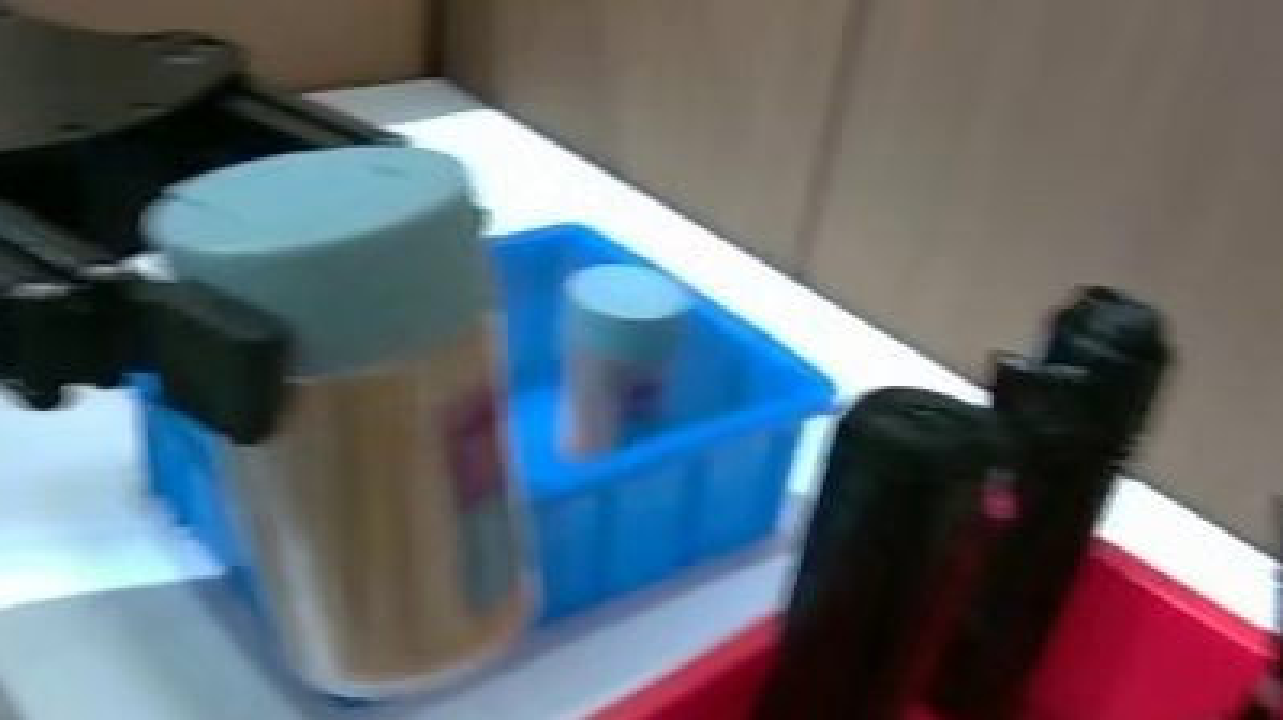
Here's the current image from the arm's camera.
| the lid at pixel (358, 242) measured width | 4.0 cm |
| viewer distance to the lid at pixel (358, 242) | 17.3 cm |
